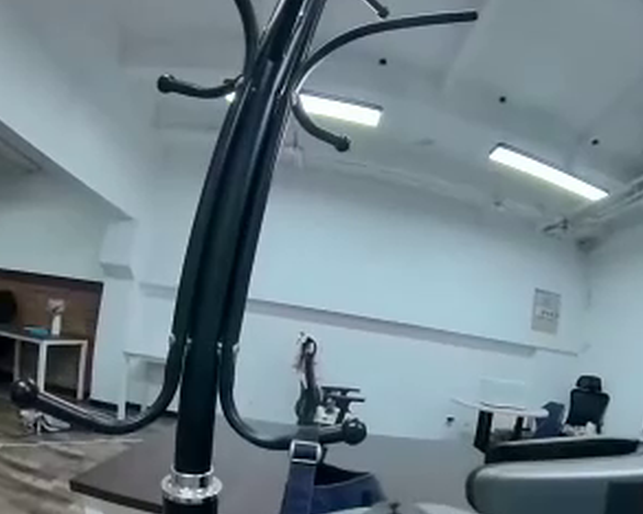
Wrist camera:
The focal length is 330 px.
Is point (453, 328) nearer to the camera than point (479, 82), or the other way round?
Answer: Point (479, 82)
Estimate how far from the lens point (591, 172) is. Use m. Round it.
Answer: 3.0 m
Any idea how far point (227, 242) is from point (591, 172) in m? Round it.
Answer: 4.1 m
